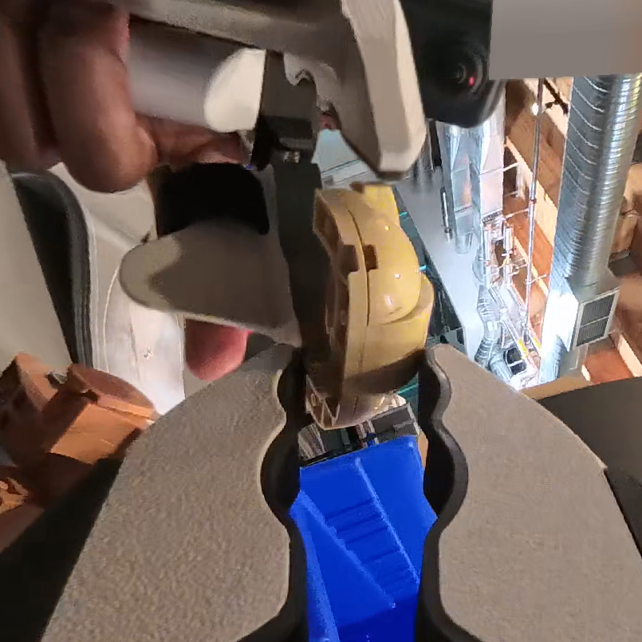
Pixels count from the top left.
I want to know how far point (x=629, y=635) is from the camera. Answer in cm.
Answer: 6.5
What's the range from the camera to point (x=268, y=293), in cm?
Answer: 17.9
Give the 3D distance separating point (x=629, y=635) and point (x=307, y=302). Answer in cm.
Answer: 9.1
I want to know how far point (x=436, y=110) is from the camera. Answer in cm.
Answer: 25.7
